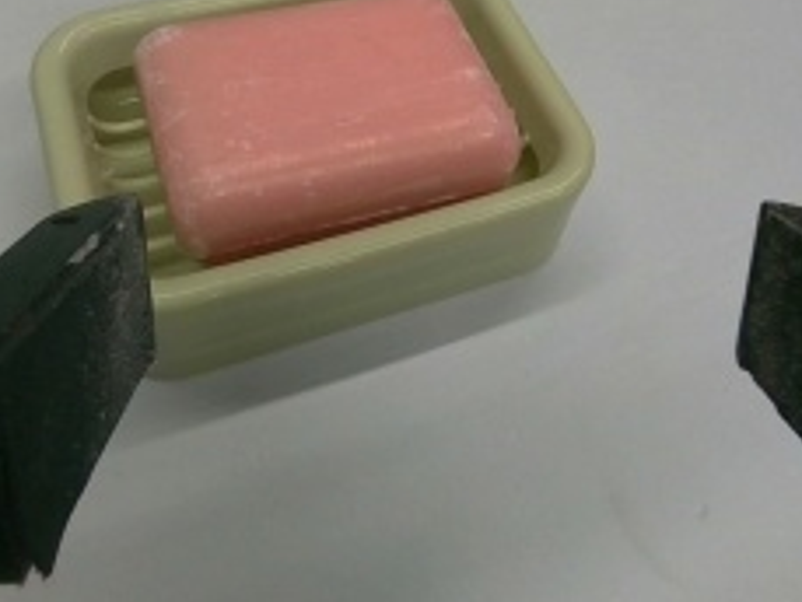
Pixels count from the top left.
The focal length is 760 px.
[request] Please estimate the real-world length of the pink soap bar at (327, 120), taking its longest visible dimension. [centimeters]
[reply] 7.5 cm, roughly.
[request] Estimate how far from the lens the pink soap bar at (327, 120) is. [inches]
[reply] Its depth is about 6.3 in.
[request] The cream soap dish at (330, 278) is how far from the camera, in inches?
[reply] The depth is 6.3 in.
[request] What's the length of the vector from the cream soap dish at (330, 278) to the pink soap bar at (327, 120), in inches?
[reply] They're about 1.3 in apart.
